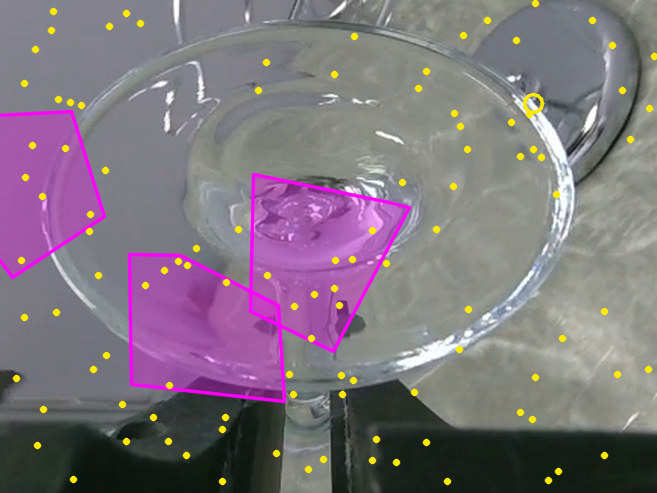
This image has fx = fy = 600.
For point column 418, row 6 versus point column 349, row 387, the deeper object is point column 418, row 6.
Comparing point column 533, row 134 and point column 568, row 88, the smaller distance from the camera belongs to point column 533, row 134.
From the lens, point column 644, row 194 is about 360mm away.
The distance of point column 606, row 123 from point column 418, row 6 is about 270mm.
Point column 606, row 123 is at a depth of 374mm.
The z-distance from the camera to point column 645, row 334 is 346mm.
